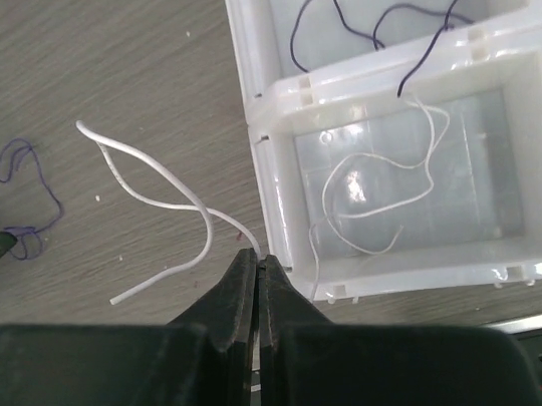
**Measure the point at (79,317) to the point at (223,213), straight line. Report lengths in meters. Answer in JSON.**
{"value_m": 0.190}

**How far away from the viewer does the point at (222,193) sit, in meters? Answer in JSON.**
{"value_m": 0.329}

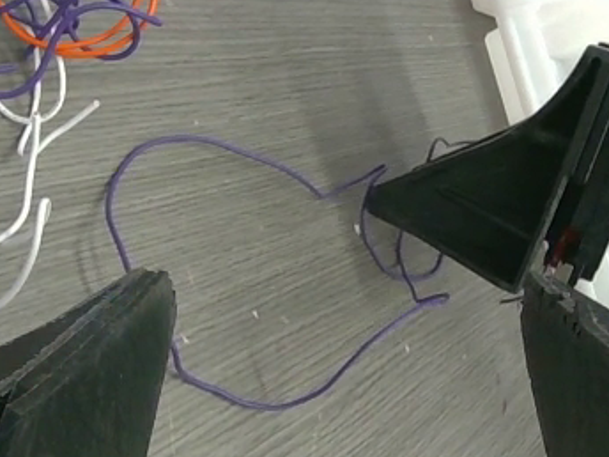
**Measure the point at (595,39) to the point at (170,172), straight line. Report lengths in meters. Answer in JSON.**
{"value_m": 0.436}

**How far away from the viewer does the point at (170,172) sit, in meters? Answer in JSON.**
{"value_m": 0.259}

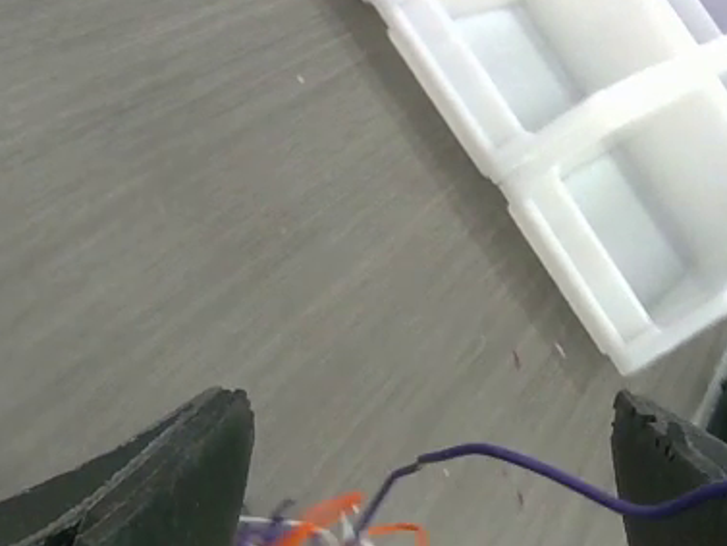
**Measure the point at (465,4) to the point at (76,39), straight line. Report lengths in meters. Answer in JSON.**
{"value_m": 0.239}

**How far away from the viewer does the point at (515,259) sit, in meters? Answer in JSON.**
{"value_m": 0.410}

